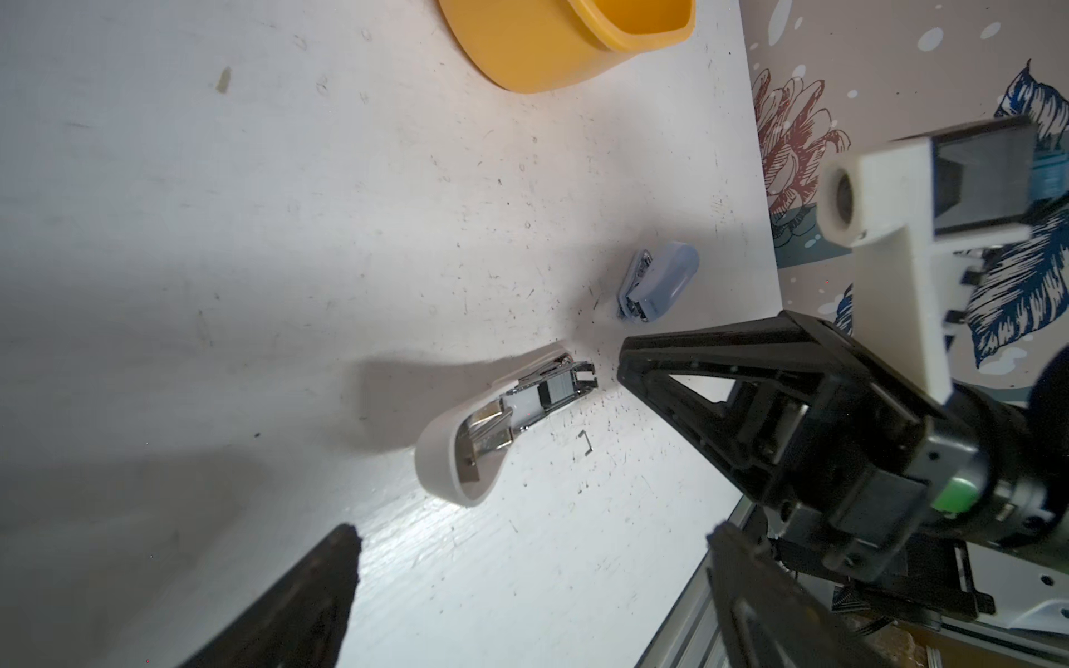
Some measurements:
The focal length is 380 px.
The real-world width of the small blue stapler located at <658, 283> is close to 0.04 m.
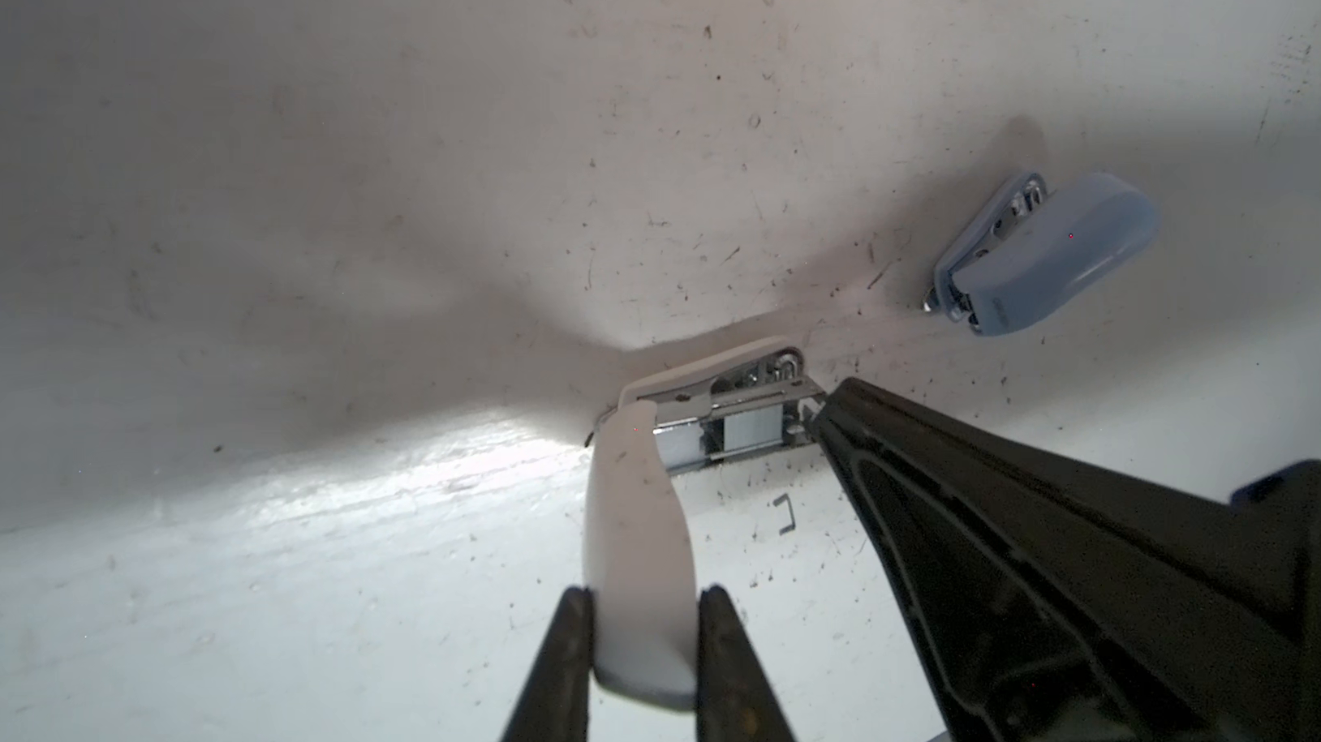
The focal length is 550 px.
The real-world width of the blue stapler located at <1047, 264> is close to 0.04 m.
